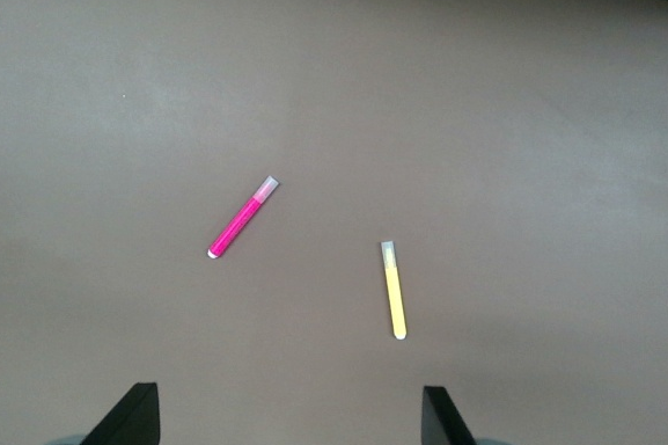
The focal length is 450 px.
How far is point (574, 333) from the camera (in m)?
0.602
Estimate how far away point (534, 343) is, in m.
0.604
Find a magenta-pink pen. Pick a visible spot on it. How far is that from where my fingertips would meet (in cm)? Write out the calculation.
Where the fingertips would meet: pixel (295, 395), depth ~ 16.4 cm
Magenta-pink pen: pixel (241, 218), depth ~ 58.7 cm
Ahead = object depth - fingertip depth = 58.7 - 16.4 = 42.3 cm
Right of the fingertips ~ -9.8 cm
Down from the fingertips ~ -7.8 cm
Total distance = sqrt(ahead**2 + right**2 + down**2) = sqrt(42.3**2 + (-9.8)**2 + (-7.8)**2) = 44.1 cm
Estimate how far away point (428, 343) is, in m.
0.607
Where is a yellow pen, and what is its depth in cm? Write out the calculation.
Pixel: (393, 289)
Edge pixels: (386, 241), (401, 338)
Apparent size = sqrt((401 - 386)**2 + (338 - 241)**2) = 98 px
Real size ~ 13.3 cm
Depth = focal length * real size / apparent size = 450 * 13.3 / 98 = 61.1 cm
